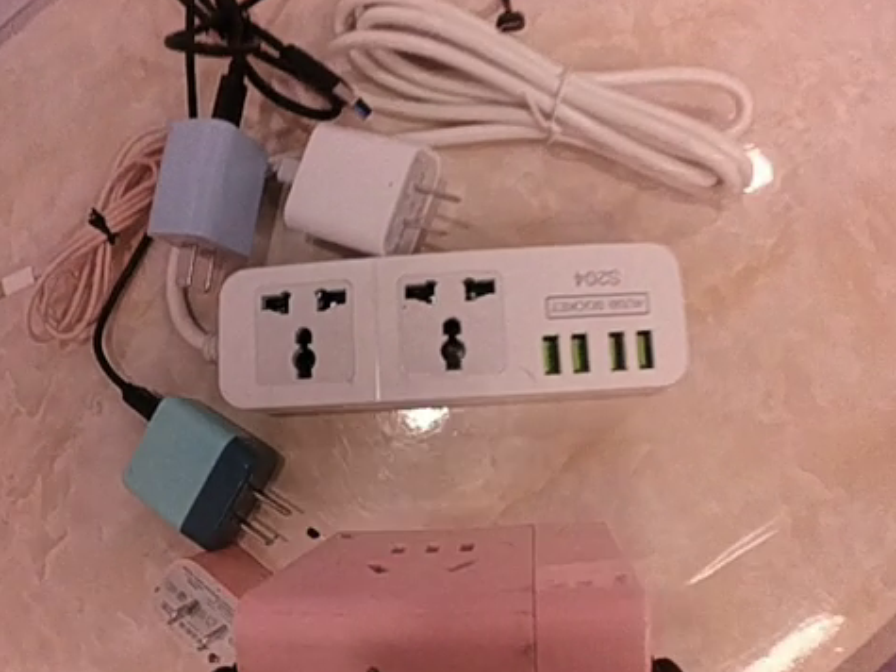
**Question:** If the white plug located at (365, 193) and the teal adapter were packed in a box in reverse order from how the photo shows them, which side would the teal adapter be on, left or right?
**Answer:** right

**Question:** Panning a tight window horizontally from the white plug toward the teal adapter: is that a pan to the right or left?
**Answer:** left

